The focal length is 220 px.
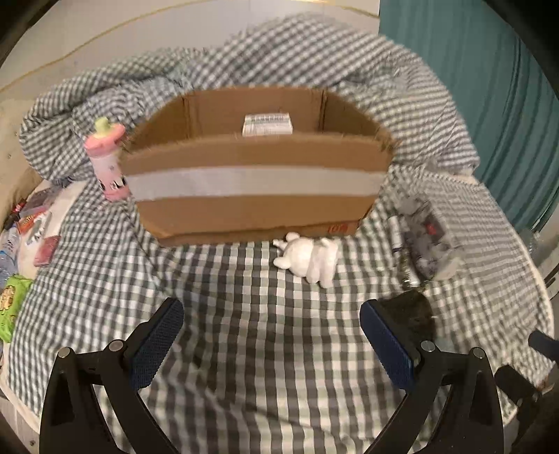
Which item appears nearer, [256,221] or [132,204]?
[256,221]

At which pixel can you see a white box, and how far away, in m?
(267, 124), 0.301 m

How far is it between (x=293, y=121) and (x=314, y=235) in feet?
0.735

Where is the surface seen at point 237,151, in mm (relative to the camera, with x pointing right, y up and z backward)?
(-28, 70, -163)

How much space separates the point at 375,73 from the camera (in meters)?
0.313

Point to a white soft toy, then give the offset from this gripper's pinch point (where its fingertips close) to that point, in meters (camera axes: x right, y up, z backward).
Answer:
(309, 258), offset (0.040, 0.014, -0.092)

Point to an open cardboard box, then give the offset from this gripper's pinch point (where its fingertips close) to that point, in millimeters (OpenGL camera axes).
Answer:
(254, 188), offset (-15, 80, -62)

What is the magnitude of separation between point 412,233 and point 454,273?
8.9 centimetres

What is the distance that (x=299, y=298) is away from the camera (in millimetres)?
222

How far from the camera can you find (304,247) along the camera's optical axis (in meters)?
0.228

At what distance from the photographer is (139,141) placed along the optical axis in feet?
0.584

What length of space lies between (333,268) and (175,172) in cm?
17.6

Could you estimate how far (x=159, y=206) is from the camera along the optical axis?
0.191 m

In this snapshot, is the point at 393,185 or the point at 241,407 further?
the point at 393,185

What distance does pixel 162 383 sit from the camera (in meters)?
0.146

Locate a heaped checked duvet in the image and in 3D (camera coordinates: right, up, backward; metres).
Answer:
(314,59), at (0.078, 0.325, -0.284)

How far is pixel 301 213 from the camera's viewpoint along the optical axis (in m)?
0.226

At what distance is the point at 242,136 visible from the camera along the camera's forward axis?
0.513 ft

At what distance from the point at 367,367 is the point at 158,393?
20.4 centimetres

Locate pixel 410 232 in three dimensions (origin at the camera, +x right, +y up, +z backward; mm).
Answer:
(196, 8, -259)

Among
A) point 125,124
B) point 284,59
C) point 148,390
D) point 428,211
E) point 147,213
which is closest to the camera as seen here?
point 148,390

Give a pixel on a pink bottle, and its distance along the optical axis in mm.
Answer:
[106,163], 275 mm

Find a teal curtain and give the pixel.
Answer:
[489, 87]
